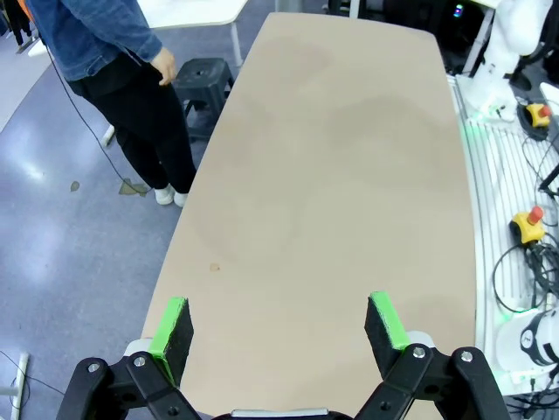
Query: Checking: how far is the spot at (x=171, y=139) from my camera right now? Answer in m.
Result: I'd say 1.138 m.
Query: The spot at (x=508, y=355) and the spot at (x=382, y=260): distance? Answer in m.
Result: I get 0.394 m.
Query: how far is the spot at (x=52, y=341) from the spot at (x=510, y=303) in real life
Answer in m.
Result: approx 2.008 m
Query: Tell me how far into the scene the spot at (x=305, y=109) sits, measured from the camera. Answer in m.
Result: The camera is 0.735 m from the spot at (x=305, y=109).
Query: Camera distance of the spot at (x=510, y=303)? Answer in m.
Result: 0.615 m.
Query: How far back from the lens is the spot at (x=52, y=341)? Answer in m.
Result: It's about 1.333 m away.
